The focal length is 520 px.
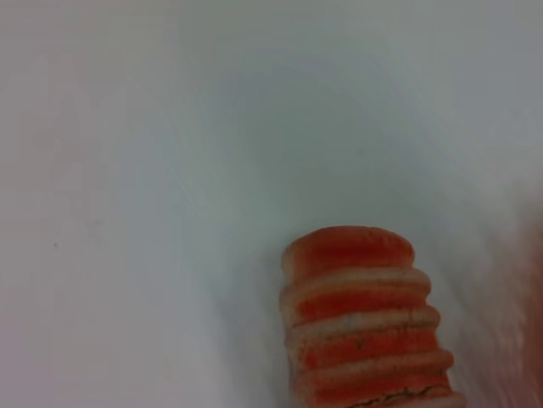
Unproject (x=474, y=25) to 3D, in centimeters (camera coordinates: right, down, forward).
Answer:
(12.5, -10.8, 31.2)

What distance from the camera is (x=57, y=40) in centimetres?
23.2

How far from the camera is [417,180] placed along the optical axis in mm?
255

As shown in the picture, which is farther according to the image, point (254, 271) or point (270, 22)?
point (270, 22)

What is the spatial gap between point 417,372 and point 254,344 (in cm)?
6.1

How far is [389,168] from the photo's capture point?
0.830 ft

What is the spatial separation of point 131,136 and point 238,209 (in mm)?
56

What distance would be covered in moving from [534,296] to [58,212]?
0.215 m

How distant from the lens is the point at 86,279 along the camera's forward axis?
19.5 cm

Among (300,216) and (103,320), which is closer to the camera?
(103,320)

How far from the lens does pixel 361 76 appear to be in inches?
10.70

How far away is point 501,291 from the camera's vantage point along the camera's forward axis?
24.2cm

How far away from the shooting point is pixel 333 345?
176 millimetres

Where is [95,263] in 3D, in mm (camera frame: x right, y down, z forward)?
(-65, 22, 198)

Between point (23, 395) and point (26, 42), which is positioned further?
point (26, 42)

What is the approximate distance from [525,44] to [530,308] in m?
0.167

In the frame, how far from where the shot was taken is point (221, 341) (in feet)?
0.653

